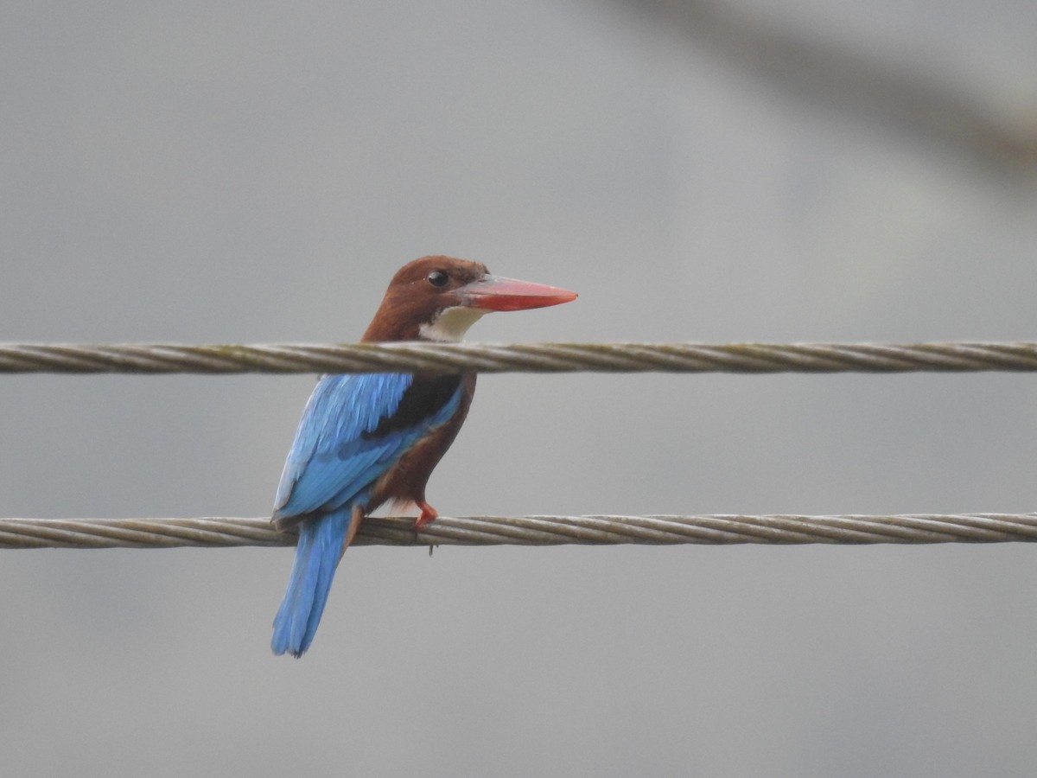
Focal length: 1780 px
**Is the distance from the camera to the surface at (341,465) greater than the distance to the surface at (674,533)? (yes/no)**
yes

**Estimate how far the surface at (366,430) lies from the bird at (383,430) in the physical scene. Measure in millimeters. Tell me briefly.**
Estimated: 9 millimeters.

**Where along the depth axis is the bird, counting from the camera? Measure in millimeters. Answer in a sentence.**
It's 878 millimeters away.

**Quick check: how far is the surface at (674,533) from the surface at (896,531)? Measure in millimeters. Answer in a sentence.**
It comes to 86 millimeters.

